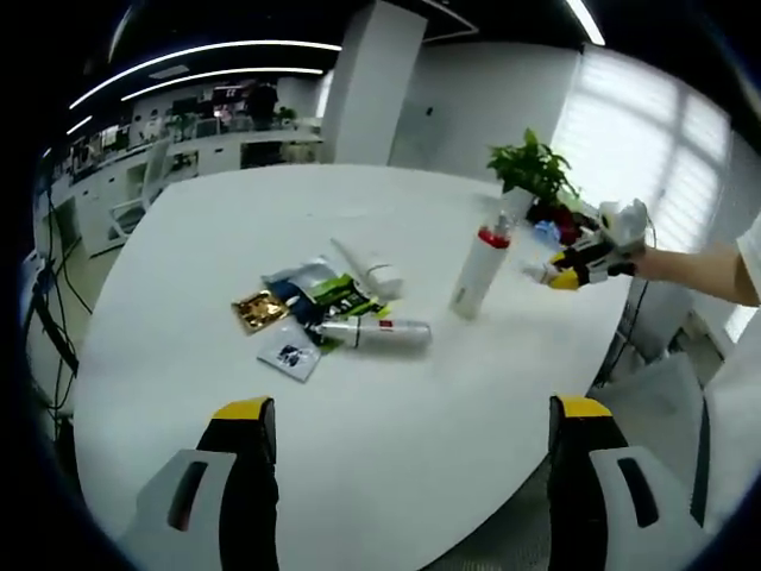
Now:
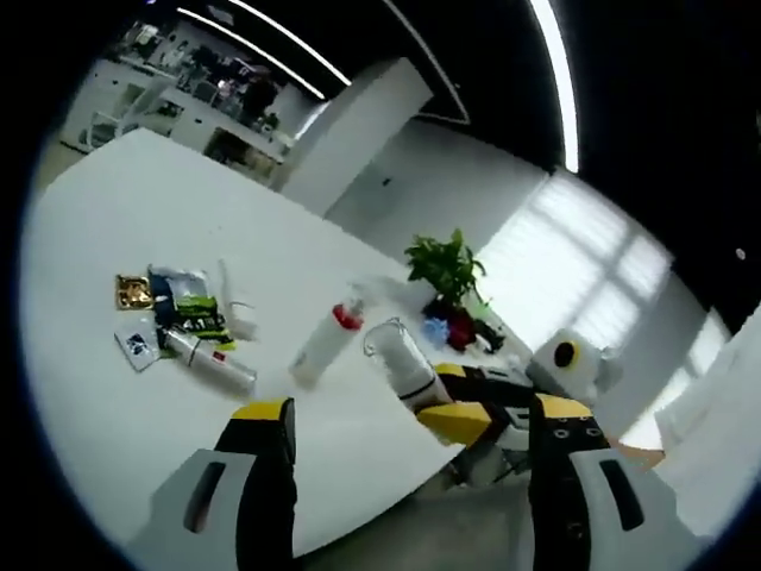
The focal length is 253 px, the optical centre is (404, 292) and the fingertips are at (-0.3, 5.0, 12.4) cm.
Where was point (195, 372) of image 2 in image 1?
[365, 351]
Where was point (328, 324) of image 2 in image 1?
[478, 249]
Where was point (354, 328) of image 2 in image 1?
[506, 246]
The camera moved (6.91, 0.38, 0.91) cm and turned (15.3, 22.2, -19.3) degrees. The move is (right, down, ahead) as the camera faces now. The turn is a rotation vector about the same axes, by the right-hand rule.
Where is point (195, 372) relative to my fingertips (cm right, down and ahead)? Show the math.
In image 1: (365, 351)
Lens distortion: too large to triangulate
Depth ≈ 20.1 cm
Right of the camera ≈ -23.7 cm
Down from the camera ≈ 9.1 cm
From the fingertips = (right, down, depth) − fingertips = (-23.7, 9.1, 20.1) − (-0.3, 5.0, 12.4) = (-23.4, 4.1, 7.7) cm
Between the fingers? no
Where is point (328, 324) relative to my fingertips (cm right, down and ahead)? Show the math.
In image 1: (478, 249)
Lens distortion: too large to triangulate
Depth ≈ 31.0 cm
Right of the camera ≈ -9.7 cm
Down from the camera ≈ 4.0 cm
From the fingertips = (right, down, depth) − fingertips = (-9.7, 4.0, 31.0) − (-0.3, 5.0, 12.4) = (-9.4, -1.0, 18.6) cm
Between the fingers? no
